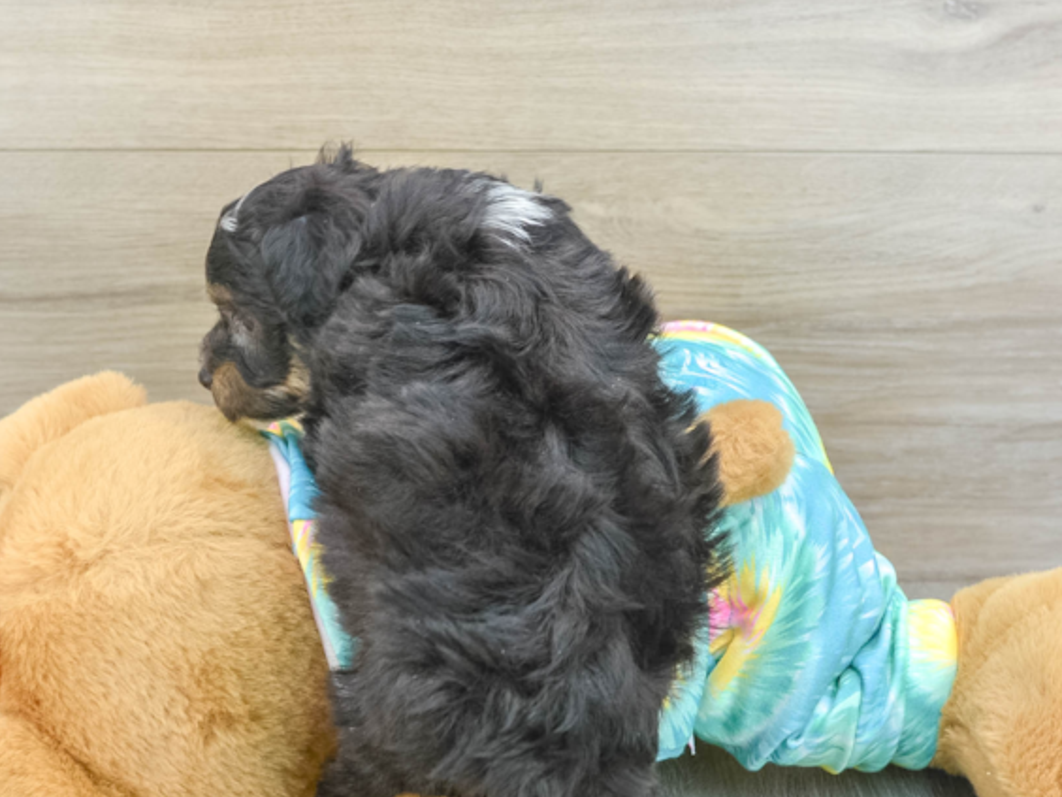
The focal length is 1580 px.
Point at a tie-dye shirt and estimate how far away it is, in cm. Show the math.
Pixel: (774, 598)
Endpoints: (283, 422), (949, 683)
Apparent size = √((949 − 283)² + (683 − 422)²) = 715 px
True size ≈ 22.9 cm
Depth = focal length × true size / apparent size = 1580 × 22.9 / 715 = 50.6 cm
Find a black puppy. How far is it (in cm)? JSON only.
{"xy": [482, 505], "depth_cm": 41.9}
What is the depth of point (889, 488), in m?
0.659
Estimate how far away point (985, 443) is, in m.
0.649
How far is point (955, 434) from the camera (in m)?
0.646
